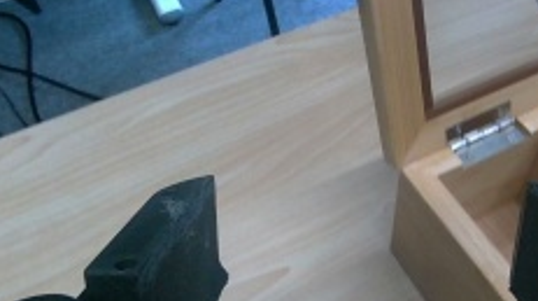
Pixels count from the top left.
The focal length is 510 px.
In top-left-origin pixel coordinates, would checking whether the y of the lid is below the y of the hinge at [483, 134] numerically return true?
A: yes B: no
A

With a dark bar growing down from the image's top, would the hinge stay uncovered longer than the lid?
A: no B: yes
B

